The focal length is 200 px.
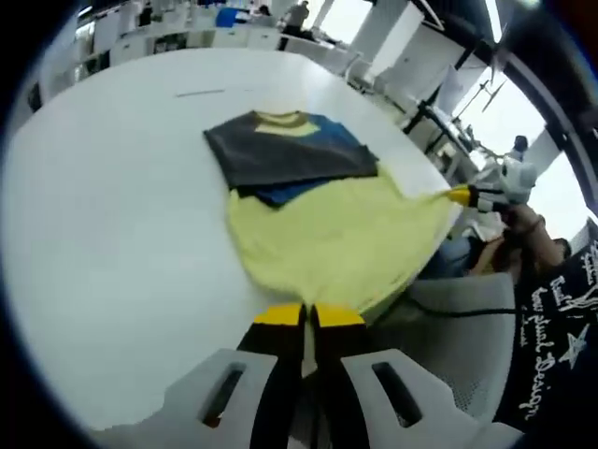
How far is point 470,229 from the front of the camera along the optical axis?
0.933 m

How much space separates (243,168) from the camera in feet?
0.893

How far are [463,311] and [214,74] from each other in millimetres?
786

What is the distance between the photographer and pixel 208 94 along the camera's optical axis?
37.9 cm

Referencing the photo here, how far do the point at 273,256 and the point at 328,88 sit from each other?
0.688 metres

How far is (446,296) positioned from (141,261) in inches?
15.41

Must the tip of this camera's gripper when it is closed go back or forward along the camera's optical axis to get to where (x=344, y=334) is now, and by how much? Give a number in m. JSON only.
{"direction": "back", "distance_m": 0.046}

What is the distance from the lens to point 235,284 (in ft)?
0.648

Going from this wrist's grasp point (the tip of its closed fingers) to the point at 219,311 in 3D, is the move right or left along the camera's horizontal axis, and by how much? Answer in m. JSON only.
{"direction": "left", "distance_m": 0.087}

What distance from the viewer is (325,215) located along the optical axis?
0.946 feet

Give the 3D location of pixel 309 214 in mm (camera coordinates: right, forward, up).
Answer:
(4, 279, 9)

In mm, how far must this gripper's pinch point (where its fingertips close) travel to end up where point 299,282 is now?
81

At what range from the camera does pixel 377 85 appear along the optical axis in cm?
291.6

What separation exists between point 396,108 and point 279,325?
4.902m

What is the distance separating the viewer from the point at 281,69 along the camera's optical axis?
609mm

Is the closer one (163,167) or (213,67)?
(163,167)

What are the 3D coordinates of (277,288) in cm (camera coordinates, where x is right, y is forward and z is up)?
(-3.2, 20.5, -7.2)

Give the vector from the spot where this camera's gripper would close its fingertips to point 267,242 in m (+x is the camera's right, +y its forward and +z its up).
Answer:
(-0.044, 0.110, 0.025)

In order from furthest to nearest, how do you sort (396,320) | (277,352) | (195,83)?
(195,83) > (396,320) > (277,352)

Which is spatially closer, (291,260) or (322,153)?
(291,260)

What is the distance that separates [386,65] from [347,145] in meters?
4.356

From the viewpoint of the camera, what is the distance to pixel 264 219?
251 millimetres

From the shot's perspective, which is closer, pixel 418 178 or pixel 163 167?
pixel 163 167

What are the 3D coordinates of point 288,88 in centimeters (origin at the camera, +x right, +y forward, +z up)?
(-5.7, 51.4, 40.9)

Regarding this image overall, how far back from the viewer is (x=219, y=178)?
26.2 cm

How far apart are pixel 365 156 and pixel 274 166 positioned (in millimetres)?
220

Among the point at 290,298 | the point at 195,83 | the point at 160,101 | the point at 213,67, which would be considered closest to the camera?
the point at 290,298
